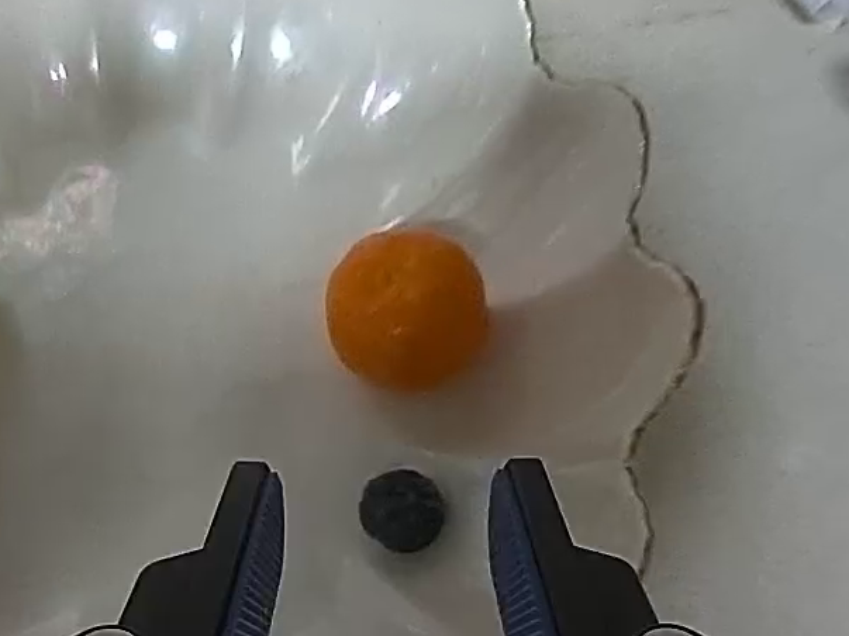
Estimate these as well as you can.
Prompt: Does the orange at (409, 317) measure wider than 9.5 cm across?
a. No
b. Yes
Response: a.

Prompt: Depth of the white scalloped bowl from the viewer?
a. 17.1 cm
b. 50.5 cm
c. 86.8 cm
d. 29.4 cm
Response: d.

Prompt: What is the depth value of the orange at (409, 317)?
a. 22.6 cm
b. 11.0 cm
Response: a.

Prompt: At what distance from the camera does the small dark round fruit at (400, 507) appear?
a. 10.9 cm
b. 21.7 cm
Response: b.

